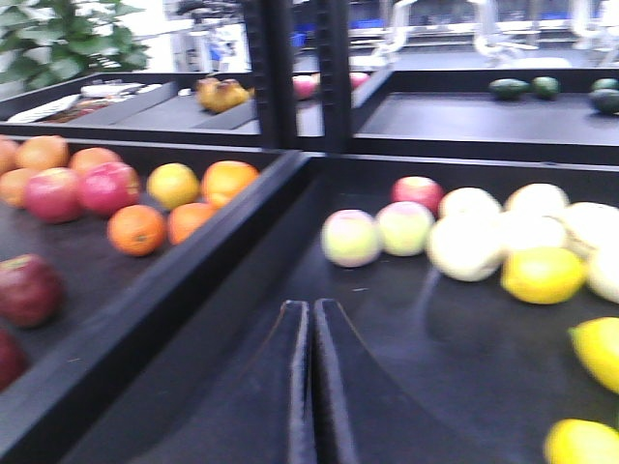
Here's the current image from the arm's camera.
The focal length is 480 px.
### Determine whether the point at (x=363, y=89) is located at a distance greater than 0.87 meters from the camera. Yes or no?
yes

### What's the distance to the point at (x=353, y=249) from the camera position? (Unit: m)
0.627 meters

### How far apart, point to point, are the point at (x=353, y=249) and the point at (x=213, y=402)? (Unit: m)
0.265 meters

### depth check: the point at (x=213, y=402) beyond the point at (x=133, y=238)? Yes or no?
no

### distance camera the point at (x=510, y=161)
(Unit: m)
0.860 meters

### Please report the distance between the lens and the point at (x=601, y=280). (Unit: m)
0.536 meters

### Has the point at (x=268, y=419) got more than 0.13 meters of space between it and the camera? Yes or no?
no

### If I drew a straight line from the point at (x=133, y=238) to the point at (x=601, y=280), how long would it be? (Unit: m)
0.595 meters

